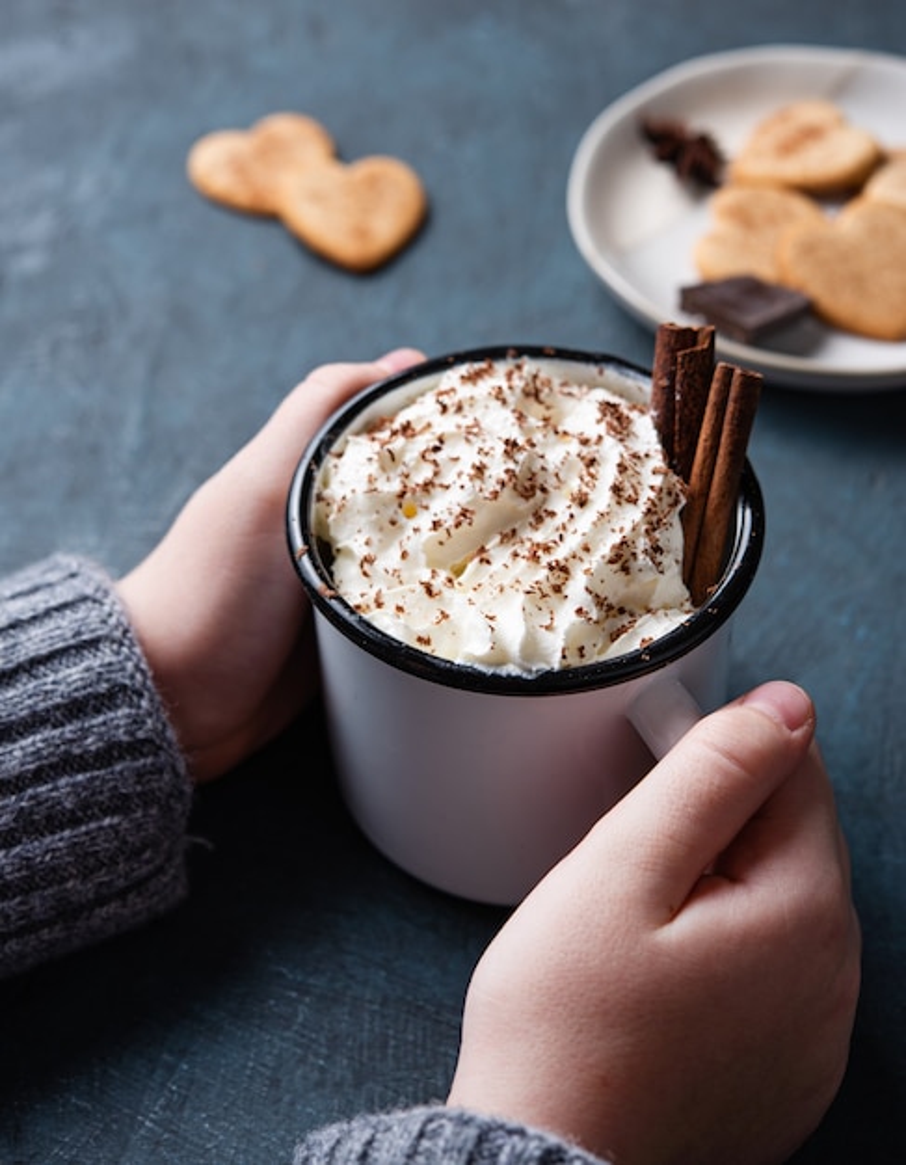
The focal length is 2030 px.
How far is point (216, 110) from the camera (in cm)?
60.4
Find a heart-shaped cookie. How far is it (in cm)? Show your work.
Position in the image: (806, 149)
Endpoints: (737, 153), (880, 149)
Size in pixels = sqrt((880 - 737)^2 + (153 - 149)^2) = 143 px
Physical size: about 3.9 cm
Distance = focal length * physical size / size in pixels = 2030 * 3.9 / 143 = 55.4 cm
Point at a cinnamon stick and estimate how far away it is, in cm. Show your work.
Position in the image: (722, 473)
Endpoints: (696, 605), (737, 369)
Size in pixels = sqrt((737 - 696)^2 + (605 - 369)^2) = 240 px
Physical size: about 4.3 cm
Distance = focal length * physical size / size in pixels = 2030 * 4.3 / 240 = 36.4 cm
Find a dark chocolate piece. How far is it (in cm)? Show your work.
Position in the image: (745, 306)
Endpoints: (679, 300), (808, 309)
Size in pixels = sqrt((808 - 679)^2 + (309 - 300)^2) = 129 px
Physical size: about 3.2 cm
Distance = focal length * physical size / size in pixels = 2030 * 3.2 / 129 = 50.4 cm
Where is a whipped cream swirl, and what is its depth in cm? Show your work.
Position in the image: (508, 518)
Endpoints: (315, 507), (679, 529)
Size in pixels = sqrt((679 - 315)^2 + (529 - 507)^2) = 365 px
Physical size: about 6.5 cm
Distance = focal length * physical size / size in pixels = 2030 * 6.5 / 365 = 36.2 cm
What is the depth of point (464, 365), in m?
0.39
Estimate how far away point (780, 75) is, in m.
0.58
